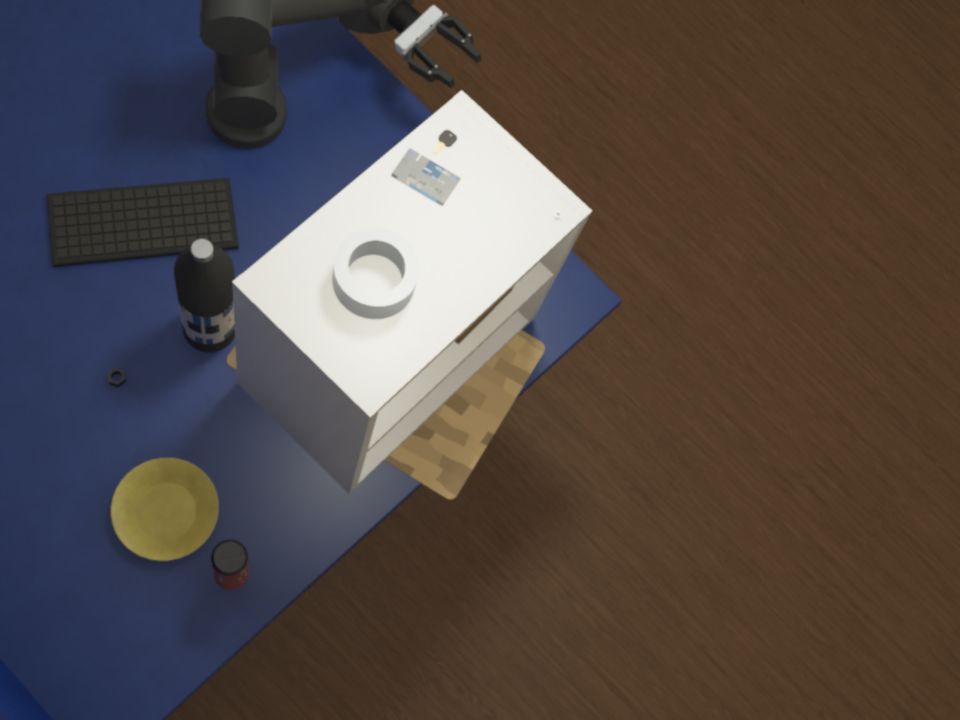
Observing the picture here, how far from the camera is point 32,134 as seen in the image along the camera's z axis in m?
2.183

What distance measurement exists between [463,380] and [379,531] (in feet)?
2.624

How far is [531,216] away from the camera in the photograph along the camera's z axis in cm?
180.9

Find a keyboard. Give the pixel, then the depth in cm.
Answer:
(140, 221), 214.3 cm

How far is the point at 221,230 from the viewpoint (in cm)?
216.1

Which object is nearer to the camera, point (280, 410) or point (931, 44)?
point (280, 410)

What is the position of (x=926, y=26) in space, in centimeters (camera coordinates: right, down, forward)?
(123.6, -92.3, 355.8)

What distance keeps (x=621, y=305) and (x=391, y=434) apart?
116.7 cm

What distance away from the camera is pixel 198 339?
2052 millimetres

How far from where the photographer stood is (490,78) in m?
3.275

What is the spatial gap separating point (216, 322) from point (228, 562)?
0.376 metres

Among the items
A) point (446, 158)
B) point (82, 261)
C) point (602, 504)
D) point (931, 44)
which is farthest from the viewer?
point (931, 44)

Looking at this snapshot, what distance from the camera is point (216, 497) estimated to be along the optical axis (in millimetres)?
2002

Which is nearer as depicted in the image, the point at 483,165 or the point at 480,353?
the point at 483,165

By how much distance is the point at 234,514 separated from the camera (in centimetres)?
202.0

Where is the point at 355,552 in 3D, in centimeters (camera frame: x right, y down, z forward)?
(-27.2, 42.1, 281.0)

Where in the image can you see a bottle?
[205,296]

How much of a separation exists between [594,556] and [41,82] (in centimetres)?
152.7

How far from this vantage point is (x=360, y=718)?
2.694m
